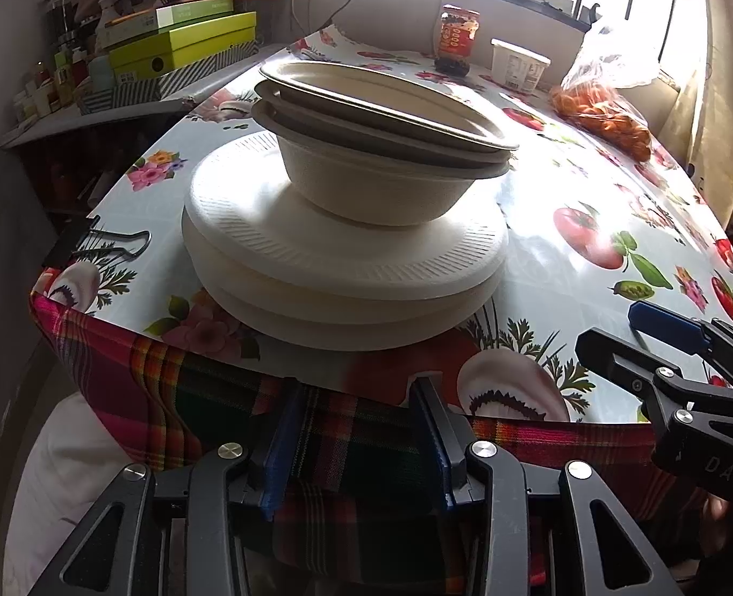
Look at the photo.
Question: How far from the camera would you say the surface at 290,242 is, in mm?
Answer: 136 mm.

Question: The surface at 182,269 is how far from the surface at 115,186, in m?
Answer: 0.14 m.

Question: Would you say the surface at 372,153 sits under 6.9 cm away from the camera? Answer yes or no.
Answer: No.

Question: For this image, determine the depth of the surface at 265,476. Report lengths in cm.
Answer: 7 cm.

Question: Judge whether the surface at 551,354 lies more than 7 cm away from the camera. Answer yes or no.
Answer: Yes.

